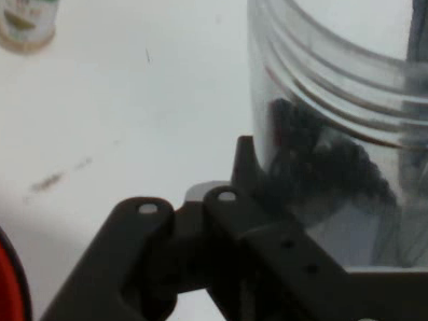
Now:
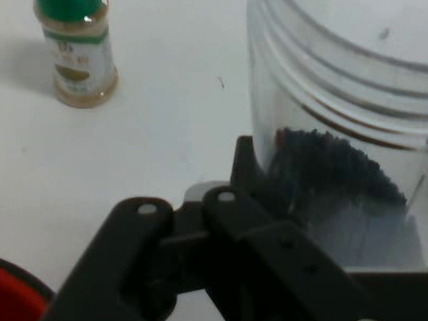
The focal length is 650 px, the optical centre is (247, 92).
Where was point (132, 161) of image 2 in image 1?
[58, 111]
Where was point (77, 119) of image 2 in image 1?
[10, 62]
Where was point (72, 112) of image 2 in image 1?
[7, 55]
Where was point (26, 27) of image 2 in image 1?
out of view
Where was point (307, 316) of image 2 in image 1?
on the gripper
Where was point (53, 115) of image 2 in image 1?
out of view
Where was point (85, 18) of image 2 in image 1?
out of view
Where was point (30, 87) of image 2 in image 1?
out of view
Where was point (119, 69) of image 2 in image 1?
[55, 23]
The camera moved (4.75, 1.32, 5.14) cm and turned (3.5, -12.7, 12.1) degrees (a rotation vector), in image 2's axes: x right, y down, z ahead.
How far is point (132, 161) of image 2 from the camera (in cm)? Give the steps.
In image 1: (58, 111)
Lens distortion: small
With the camera's turn undone = (58, 111) rotated by (-3.5, 12.7, -12.1) degrees = (217, 172)
Parallax in x = 217 − 132 = 85 px
Pixels from centre = 217 − 247 = -30 px
Depth = (focal length × move right − pixels from centre × move ahead) / parallax = (650 × 4.75 − (-30) × 5.14) / 85 = (3087.5 − (-154.2)) / 85 = 3241.7 / 85 = 38.1 cm
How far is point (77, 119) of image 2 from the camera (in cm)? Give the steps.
In image 1: (10, 62)
Lens distortion: small
With the camera's turn undone = (10, 62) rotated by (-3.5, 12.7, -12.1) degrees = (165, 135)
Parallax in x = 165 − 77 = 88 px
Pixels from centre = 165 − 247 = -82 px
Depth = (focal length × move right − pixels from centre × move ahead) / parallax = (650 × 4.75 − (-82) × 5.14) / 88 = (3087.5 − (-421.48)) / 88 = 3508.98 / 88 = 39.9 cm
